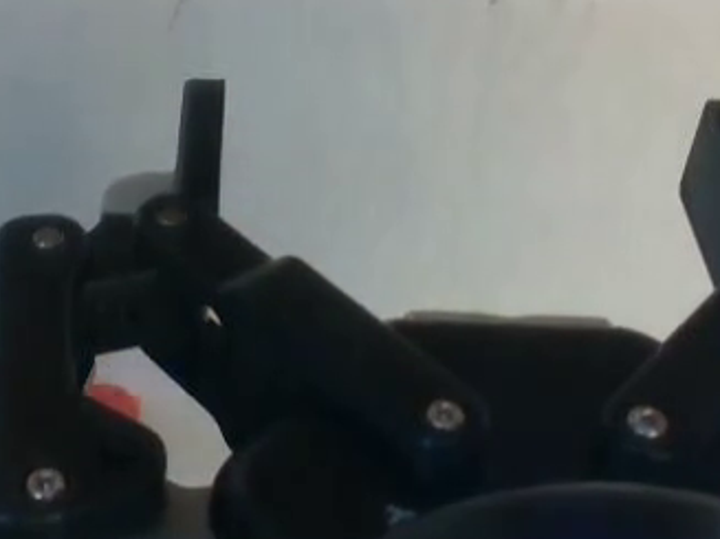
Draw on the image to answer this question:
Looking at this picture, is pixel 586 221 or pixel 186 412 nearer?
pixel 586 221

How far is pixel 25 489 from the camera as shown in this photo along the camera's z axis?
14.1cm

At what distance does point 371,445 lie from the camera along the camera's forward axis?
5.56 inches

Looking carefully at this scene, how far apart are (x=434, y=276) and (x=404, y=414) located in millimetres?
279

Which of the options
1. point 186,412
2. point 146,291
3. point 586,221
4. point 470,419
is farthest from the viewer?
point 186,412

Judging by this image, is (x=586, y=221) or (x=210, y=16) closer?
(x=210, y=16)

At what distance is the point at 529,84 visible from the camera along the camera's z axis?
37.5cm

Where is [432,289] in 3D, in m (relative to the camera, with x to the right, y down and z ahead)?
(0.023, 0.006, 0.420)

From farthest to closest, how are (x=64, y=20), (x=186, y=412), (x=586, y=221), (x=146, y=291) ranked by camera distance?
(x=186, y=412), (x=586, y=221), (x=64, y=20), (x=146, y=291)

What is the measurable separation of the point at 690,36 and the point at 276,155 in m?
0.116

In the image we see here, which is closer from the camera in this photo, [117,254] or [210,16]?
[117,254]

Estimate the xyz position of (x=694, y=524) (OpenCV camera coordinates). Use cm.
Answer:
(2.9, 2.2, 11.9)

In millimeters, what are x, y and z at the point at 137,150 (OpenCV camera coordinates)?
(-64, -34, 380)

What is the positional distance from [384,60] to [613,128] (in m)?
0.069

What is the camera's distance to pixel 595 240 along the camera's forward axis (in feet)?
1.348

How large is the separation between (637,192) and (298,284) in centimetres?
26.2

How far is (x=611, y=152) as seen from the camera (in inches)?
15.39

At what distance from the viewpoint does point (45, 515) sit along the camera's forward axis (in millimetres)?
139

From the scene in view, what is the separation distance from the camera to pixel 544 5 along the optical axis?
360mm

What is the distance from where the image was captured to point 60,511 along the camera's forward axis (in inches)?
5.50

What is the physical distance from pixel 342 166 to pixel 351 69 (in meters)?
0.032

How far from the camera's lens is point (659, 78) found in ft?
1.236

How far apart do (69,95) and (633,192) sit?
165 millimetres
